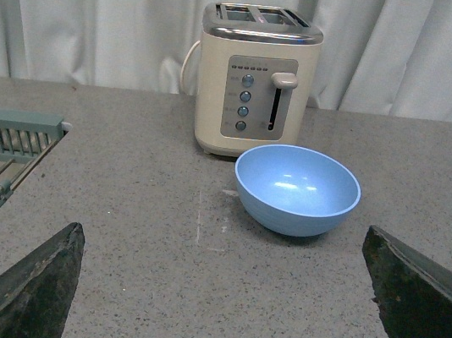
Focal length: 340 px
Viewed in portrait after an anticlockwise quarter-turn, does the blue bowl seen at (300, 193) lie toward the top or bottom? top
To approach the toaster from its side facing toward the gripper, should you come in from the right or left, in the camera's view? left
